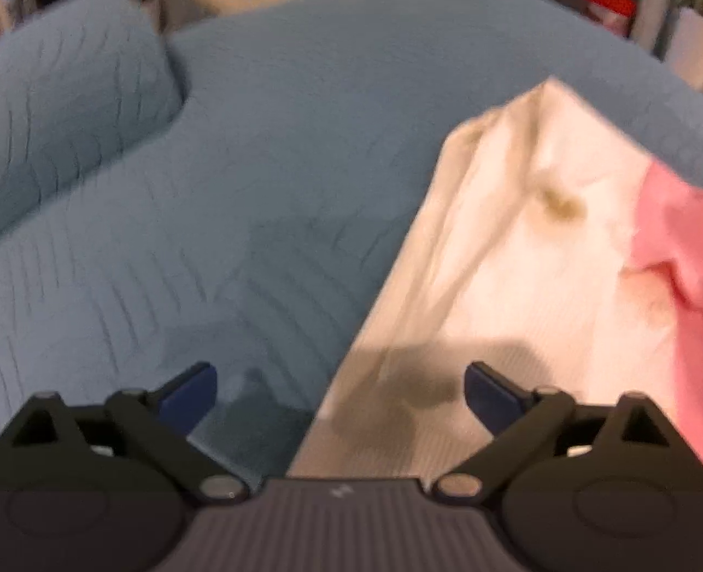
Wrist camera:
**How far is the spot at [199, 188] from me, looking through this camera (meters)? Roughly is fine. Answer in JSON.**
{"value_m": 0.27}

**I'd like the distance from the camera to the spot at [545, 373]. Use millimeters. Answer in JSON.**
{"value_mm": 194}

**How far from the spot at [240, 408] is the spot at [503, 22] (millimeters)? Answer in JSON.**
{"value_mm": 640}

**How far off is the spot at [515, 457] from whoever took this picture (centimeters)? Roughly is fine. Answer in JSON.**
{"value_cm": 7}

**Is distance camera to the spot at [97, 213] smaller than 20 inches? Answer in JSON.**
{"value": true}

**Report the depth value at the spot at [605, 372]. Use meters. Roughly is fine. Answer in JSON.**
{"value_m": 0.19}

